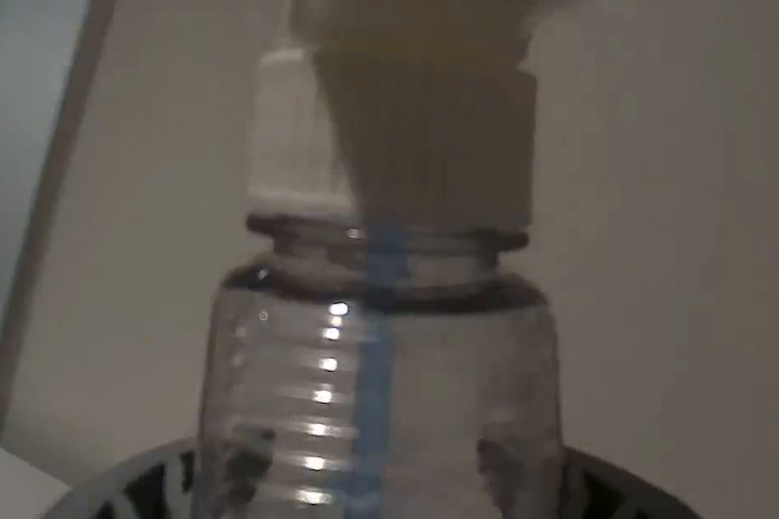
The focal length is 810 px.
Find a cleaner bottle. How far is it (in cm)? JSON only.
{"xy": [376, 473], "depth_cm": 8.7}
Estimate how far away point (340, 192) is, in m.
0.090
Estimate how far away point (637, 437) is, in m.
0.350
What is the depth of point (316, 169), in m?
0.091
